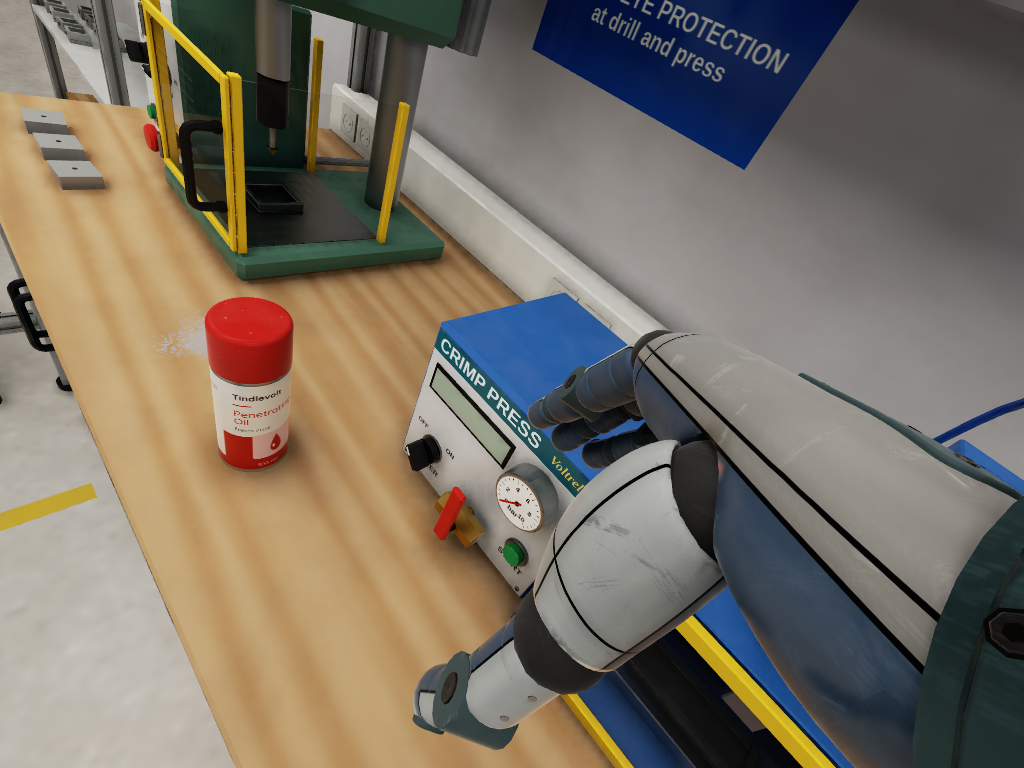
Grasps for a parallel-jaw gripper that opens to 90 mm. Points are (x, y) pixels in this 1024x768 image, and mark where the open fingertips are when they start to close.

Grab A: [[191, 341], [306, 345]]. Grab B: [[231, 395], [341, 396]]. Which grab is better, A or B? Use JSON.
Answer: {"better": "A", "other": "misses"}

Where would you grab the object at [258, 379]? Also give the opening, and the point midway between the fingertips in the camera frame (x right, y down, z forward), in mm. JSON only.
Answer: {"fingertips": [[191, 346], [304, 348]], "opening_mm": 85, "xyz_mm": [-226, -31, 387]}

